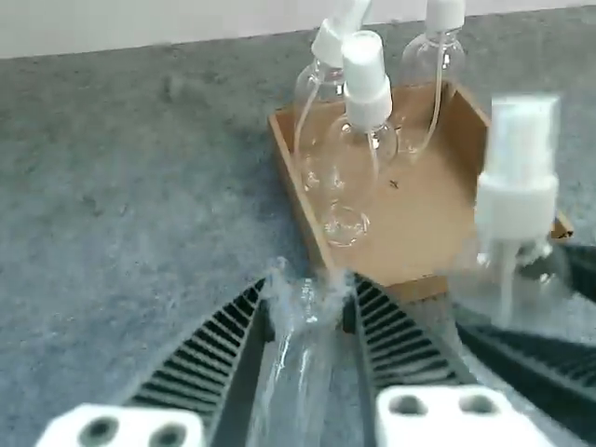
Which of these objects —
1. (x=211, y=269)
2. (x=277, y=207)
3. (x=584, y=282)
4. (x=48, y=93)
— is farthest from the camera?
(x=48, y=93)

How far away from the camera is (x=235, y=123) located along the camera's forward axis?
0.36 metres

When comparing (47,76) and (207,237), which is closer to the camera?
(207,237)

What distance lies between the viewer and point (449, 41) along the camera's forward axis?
0.849ft

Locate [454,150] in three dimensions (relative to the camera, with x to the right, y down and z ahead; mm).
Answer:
(126, -58, 338)

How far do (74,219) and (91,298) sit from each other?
0.219 feet

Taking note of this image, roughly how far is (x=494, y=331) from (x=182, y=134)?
28.7cm

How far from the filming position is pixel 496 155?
0.12 m

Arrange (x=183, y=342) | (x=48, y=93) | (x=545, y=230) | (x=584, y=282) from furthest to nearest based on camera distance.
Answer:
(x=48, y=93) > (x=584, y=282) > (x=545, y=230) > (x=183, y=342)

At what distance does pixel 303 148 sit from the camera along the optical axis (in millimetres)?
303

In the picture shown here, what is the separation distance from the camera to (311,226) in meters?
0.25

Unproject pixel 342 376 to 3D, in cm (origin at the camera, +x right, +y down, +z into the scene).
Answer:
(2.5, 8.6, 23.6)

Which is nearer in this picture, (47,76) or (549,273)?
(549,273)

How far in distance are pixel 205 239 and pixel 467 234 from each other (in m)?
0.18

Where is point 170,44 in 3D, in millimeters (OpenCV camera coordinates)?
(-126, -178, 422)

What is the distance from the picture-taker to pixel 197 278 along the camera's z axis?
27.5cm

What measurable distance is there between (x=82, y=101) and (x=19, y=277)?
17.2 cm

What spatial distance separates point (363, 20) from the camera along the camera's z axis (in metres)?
0.22

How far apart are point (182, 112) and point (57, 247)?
5.94 inches

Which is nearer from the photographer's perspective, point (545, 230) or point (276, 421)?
point (545, 230)

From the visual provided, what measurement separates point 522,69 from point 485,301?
0.35 meters

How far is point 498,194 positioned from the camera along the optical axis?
4.98 inches

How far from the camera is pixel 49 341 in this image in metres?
0.25
